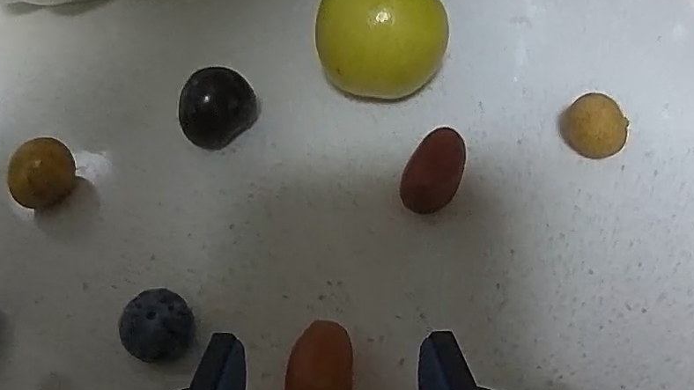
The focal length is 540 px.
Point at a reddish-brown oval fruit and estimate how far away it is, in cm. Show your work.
Location: (318, 373)
Endpoints: (285, 373), (353, 377)
Apparent size = sqrt((353 - 285)^2 + (377 - 373)^2) = 68 px
Actual size: about 1.8 cm
Depth = focal length * actual size / apparent size = 540 * 1.8 / 68 = 14.3 cm
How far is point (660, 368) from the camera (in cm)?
13.6
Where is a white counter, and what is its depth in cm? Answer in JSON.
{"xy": [677, 301], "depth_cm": 14.7}
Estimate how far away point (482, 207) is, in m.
0.175
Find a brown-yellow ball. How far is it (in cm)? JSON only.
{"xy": [40, 173], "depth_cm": 17.9}
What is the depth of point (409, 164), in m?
0.174
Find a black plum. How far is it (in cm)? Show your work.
Location: (217, 107)
Endpoints: (182, 131), (247, 81)
Apparent size = sqrt((247 - 182)^2 + (131 - 81)^2) = 82 px
Actual size: about 3.0 cm
Depth = focal length * actual size / apparent size = 540 * 3.0 / 82 = 19.8 cm
